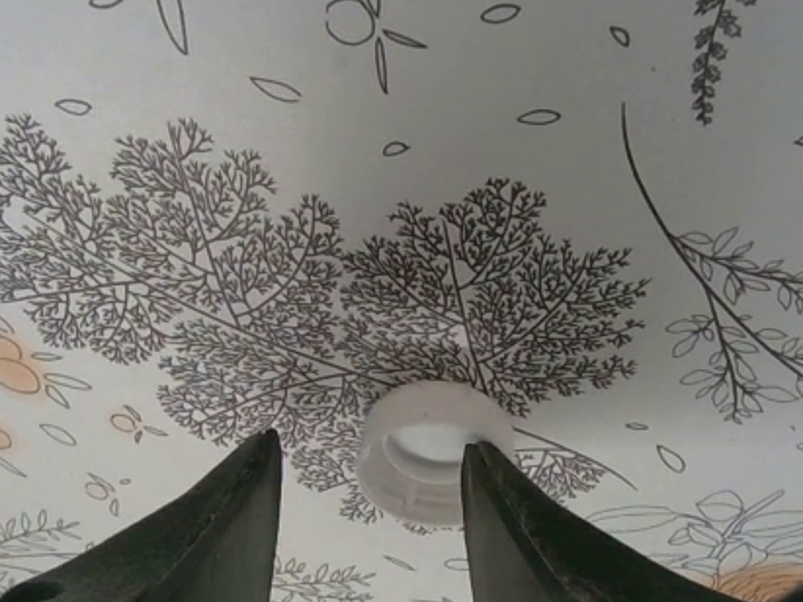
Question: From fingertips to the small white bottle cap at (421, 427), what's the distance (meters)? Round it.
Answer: Approximately 0.01 m.

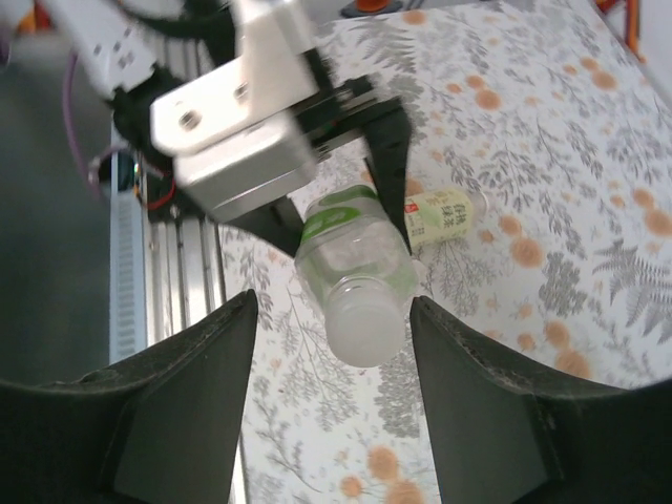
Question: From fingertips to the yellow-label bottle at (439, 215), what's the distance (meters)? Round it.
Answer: Approximately 0.36 m.

